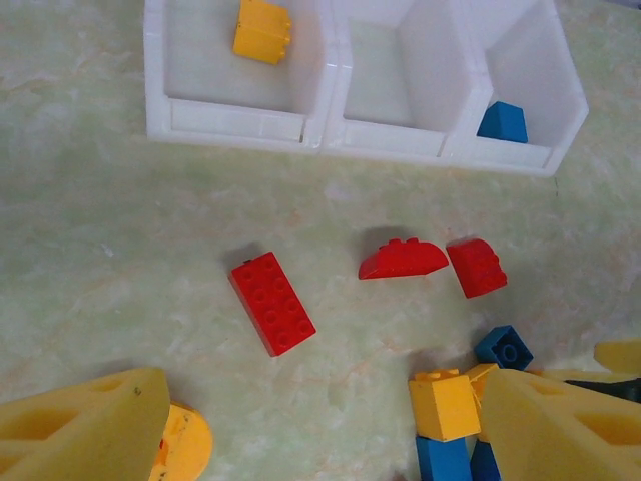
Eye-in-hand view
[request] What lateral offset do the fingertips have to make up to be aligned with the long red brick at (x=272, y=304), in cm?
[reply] 3.5 centimeters left.
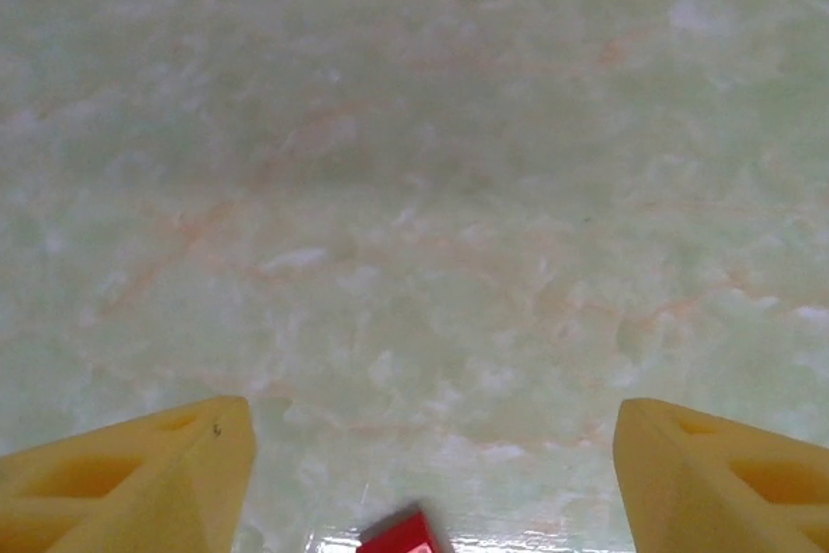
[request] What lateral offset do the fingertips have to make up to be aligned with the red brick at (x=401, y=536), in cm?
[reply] 1.3 centimeters left.
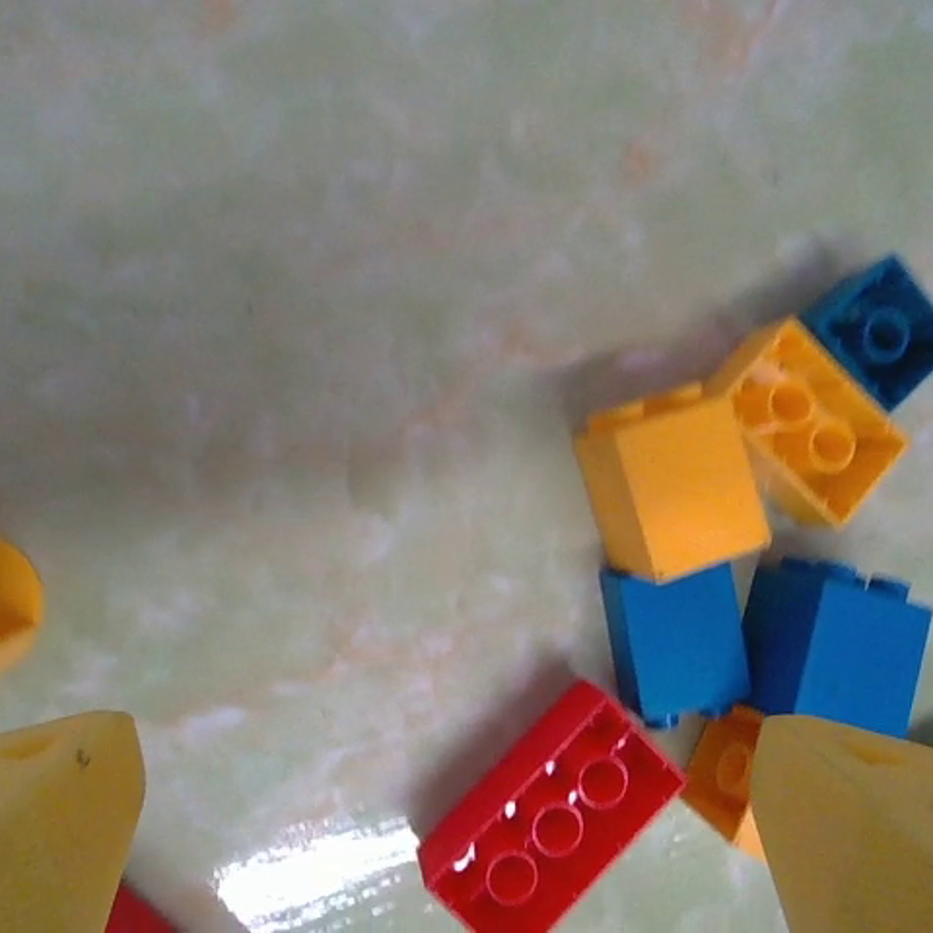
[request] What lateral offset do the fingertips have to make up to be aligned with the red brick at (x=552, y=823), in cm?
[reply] 2.7 centimeters right.
